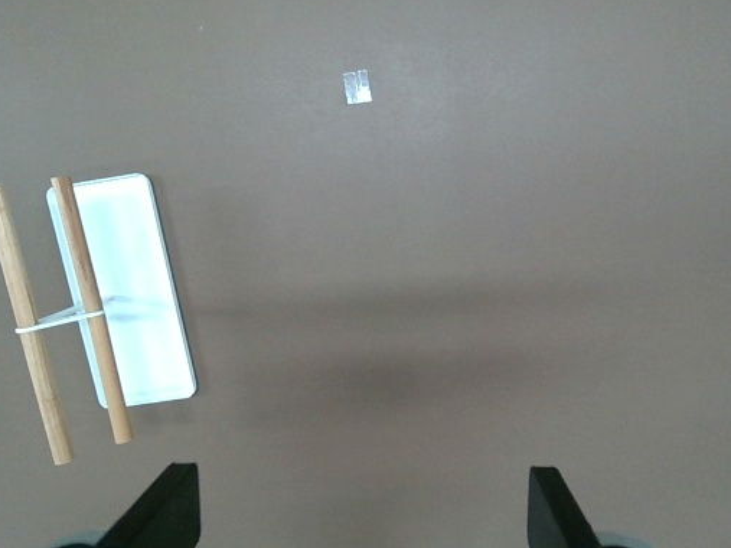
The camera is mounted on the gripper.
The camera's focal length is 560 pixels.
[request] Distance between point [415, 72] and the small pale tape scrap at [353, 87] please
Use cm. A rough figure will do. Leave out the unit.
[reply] 6
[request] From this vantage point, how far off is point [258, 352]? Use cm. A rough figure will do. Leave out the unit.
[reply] 60
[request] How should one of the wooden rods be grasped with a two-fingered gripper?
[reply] Across its narrow width.
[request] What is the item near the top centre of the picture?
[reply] It is a small, shiny, silvery-white scrap that resembles a piece of tape.
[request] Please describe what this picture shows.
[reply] A pale rectangular panel with rounded corners and two wooden rods joined by a white piece appear on the left of a plain greyish-brown surface, with a small shiny scrap near the top and two dark gripper fingers at the bottom edge.
